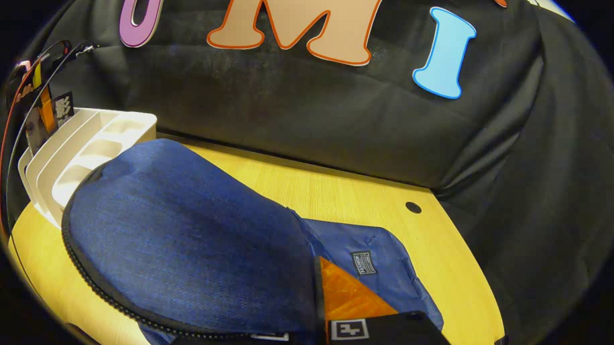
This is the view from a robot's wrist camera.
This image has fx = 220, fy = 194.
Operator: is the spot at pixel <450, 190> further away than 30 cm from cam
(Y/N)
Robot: Y.
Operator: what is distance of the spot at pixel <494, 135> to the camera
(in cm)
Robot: 49.8 cm.
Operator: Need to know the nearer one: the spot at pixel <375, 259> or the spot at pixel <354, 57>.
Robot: The spot at pixel <375, 259>.
